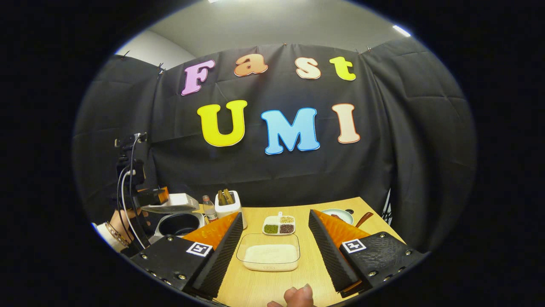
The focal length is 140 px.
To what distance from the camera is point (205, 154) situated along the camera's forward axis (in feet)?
2.722

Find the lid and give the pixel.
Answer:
(180, 200)

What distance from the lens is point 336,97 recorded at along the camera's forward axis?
0.807 metres

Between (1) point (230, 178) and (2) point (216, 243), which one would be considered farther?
(1) point (230, 178)

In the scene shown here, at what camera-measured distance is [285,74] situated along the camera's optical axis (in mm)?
782

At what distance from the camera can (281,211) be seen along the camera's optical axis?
29.27 inches

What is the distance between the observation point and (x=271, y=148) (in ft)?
2.794

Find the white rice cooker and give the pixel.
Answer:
(179, 222)

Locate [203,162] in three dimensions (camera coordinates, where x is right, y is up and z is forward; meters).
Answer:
(-0.465, -0.049, 0.837)

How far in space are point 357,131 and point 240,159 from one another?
829 millimetres

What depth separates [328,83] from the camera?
0.796m

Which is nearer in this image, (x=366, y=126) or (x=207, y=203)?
(x=207, y=203)

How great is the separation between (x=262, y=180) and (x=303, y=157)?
0.310 meters

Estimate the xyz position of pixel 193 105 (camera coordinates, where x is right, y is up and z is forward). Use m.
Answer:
(-0.555, 0.402, 0.772)

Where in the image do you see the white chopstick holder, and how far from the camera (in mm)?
(228, 205), 572 mm

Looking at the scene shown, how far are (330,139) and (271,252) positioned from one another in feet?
2.622

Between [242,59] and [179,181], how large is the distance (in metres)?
1.134

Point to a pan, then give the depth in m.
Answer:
(340, 213), 0.606 m

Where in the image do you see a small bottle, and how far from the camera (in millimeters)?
[208,207], 545 millimeters

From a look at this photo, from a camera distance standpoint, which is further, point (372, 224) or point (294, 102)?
point (294, 102)

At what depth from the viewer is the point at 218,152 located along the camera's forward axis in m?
0.835

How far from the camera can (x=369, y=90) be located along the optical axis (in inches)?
30.37

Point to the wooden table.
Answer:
(306, 273)
